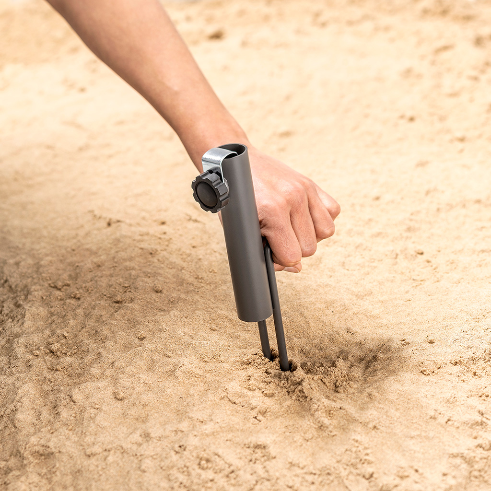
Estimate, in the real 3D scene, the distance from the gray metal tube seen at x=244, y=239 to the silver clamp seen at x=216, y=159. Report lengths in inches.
3.4 inches
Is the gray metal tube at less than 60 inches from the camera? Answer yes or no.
yes
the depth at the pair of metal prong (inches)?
30.8 inches
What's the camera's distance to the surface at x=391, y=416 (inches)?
30.2 inches
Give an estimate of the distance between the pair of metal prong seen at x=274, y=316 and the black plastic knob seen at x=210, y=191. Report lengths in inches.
6.5 inches
